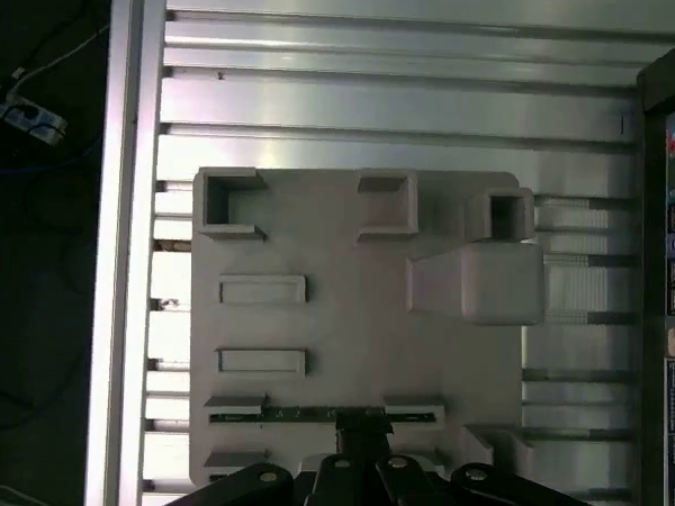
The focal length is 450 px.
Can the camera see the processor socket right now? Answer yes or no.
no

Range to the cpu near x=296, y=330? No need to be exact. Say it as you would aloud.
no cpu visible

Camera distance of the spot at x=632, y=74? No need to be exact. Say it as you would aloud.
thirty-one centimetres

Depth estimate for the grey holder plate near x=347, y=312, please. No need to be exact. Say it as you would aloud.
twenty-nine centimetres

